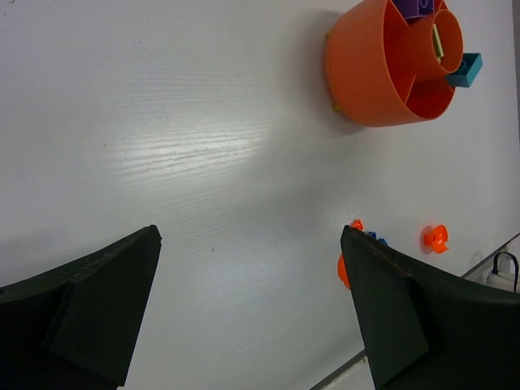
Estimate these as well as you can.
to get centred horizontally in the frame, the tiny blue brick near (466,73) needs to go left.
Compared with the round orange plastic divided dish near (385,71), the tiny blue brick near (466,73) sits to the right in the photo.
